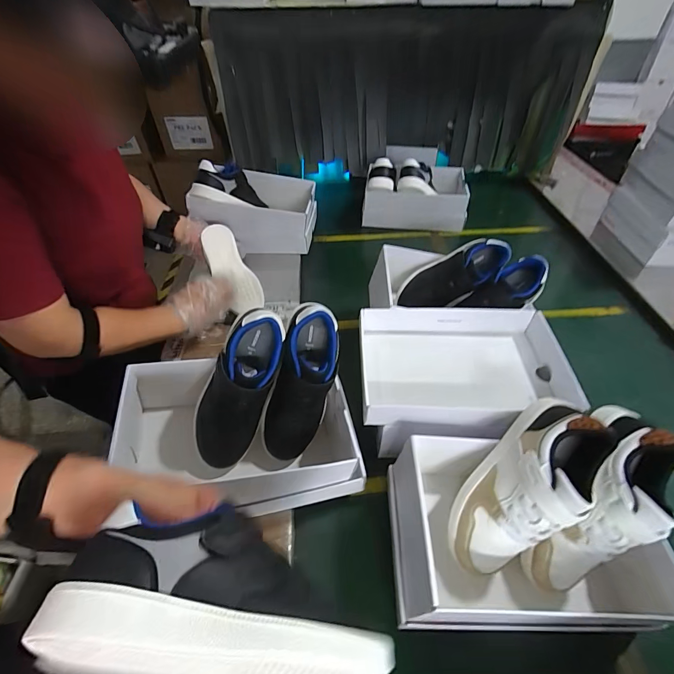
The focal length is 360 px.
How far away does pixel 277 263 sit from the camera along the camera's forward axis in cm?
96.8

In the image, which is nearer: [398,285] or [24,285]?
[24,285]

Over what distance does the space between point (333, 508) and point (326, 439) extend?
0.336 ft

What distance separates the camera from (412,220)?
108.3cm

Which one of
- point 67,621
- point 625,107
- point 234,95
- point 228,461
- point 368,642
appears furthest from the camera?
point 625,107

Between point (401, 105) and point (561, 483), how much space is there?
1.164 metres

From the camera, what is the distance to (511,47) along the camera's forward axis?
3.362 feet

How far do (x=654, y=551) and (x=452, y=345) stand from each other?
36.9cm

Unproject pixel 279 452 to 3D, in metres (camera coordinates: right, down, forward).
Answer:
(-0.085, 0.170, 0.537)

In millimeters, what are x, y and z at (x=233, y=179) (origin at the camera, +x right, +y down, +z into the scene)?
(-254, -387, 894)

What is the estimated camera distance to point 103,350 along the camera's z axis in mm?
564

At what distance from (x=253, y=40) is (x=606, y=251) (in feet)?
3.714

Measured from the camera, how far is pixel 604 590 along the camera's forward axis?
1.509ft

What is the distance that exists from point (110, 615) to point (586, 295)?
1.047 meters

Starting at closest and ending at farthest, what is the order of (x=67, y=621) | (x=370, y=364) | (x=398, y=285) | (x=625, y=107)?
(x=67, y=621) < (x=370, y=364) < (x=398, y=285) < (x=625, y=107)

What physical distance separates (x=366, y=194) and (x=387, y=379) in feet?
2.173

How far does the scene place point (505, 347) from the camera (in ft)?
2.006

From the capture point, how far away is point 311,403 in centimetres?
48.3

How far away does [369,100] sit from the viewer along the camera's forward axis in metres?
1.124

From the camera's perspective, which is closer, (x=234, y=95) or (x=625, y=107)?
(x=234, y=95)

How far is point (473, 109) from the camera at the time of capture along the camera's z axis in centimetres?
115.3

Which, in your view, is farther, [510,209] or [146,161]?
[146,161]

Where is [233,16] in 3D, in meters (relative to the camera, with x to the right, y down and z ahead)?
(-0.270, -0.840, 0.954)
